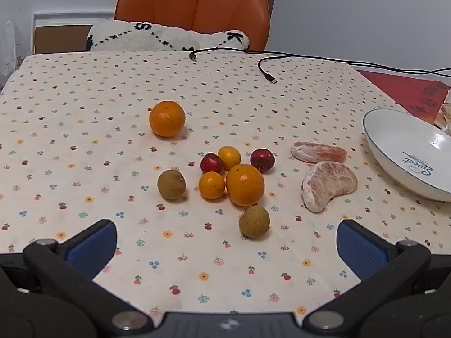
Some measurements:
The distance between the lens and the brown-green fruit located at (172,187) is 30 cm.
The distance between the lens and the white bowl located at (420,156) is 46 cm.
The distance between the lens and the bigger orange located at (167,117) is 37 cm.
The real-world width of the bigger orange located at (167,117) is close to 4 cm.
